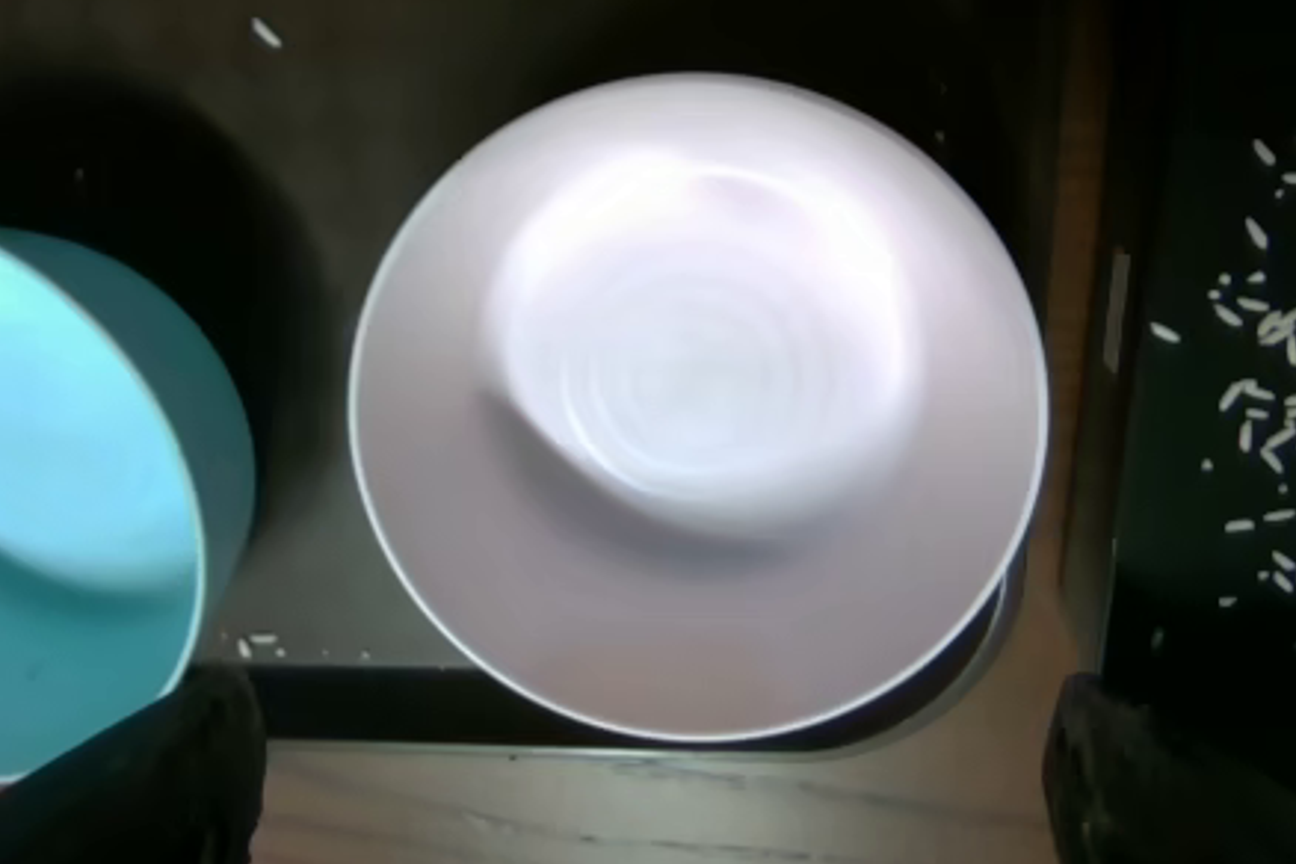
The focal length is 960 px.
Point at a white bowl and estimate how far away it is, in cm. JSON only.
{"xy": [699, 368], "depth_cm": 20.7}
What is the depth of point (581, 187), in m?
0.189
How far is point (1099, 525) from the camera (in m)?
0.210
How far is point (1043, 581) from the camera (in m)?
0.218
